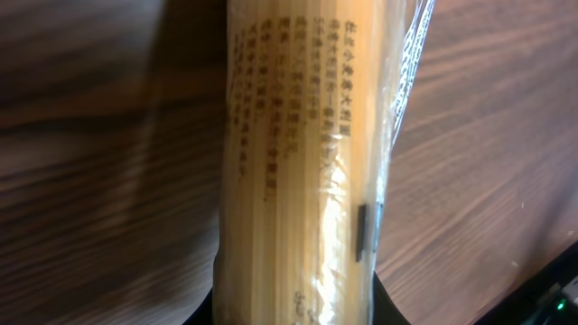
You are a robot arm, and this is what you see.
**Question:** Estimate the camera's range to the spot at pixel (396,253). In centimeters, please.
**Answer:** 22.1 centimeters

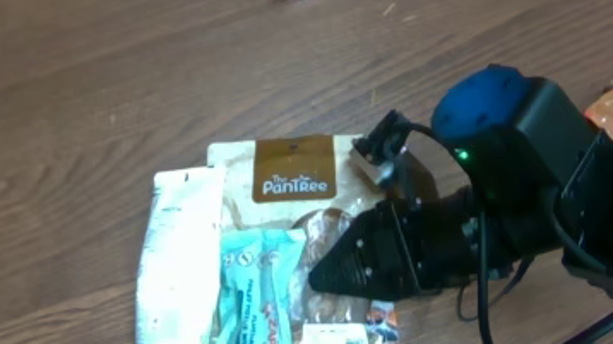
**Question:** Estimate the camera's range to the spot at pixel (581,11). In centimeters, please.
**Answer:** 57.5 centimeters

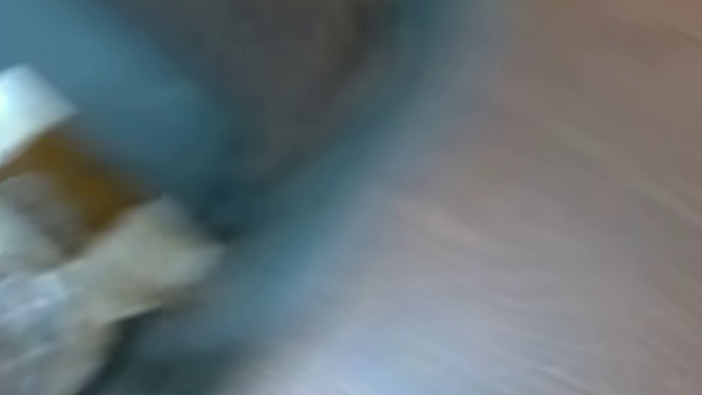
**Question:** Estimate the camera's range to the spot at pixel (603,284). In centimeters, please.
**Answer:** 52.7 centimeters

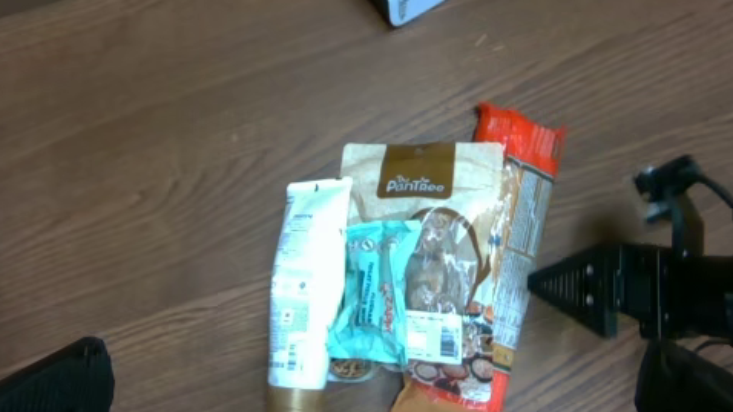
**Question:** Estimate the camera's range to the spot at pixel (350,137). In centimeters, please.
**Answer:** 51.9 centimeters

